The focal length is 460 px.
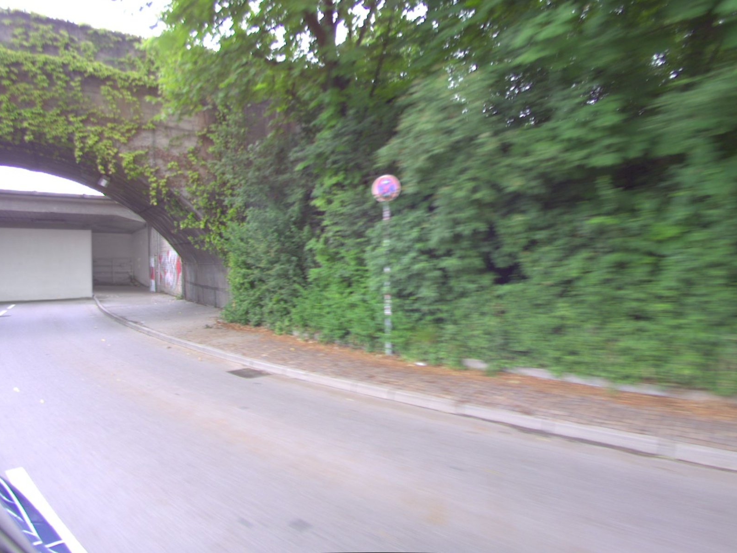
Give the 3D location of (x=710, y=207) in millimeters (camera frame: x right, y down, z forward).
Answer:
(3647, -712, 4803)

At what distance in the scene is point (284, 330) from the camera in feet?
34.8

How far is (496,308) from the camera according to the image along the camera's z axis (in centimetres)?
646

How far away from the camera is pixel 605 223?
5.54m

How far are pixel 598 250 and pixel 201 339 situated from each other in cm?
861

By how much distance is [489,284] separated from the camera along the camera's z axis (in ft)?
21.7

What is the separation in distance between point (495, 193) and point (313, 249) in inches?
188

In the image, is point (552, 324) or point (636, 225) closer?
point (636, 225)

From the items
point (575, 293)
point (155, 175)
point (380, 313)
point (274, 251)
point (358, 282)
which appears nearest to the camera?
point (575, 293)

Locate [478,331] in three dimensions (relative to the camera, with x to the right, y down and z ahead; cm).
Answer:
(156, 76, 647)

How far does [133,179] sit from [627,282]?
13317 millimetres

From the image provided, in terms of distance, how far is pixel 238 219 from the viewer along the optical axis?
48.8 feet

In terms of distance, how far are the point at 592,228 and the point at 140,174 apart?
12860 mm

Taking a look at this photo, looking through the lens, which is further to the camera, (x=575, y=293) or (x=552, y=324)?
(x=575, y=293)

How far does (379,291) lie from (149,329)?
27.4 ft

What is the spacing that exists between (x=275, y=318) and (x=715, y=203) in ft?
30.0

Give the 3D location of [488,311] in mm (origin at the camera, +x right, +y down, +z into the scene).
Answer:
(1714, 489, 6520)

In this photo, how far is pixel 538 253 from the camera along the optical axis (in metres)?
6.25

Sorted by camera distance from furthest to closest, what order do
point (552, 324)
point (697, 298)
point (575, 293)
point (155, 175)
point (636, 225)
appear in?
1. point (155, 175)
2. point (575, 293)
3. point (552, 324)
4. point (636, 225)
5. point (697, 298)

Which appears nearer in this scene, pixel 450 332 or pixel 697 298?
pixel 697 298

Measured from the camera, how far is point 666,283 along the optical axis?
4993 mm

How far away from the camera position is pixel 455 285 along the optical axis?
7.14 metres

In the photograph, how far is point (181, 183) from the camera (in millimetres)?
14250
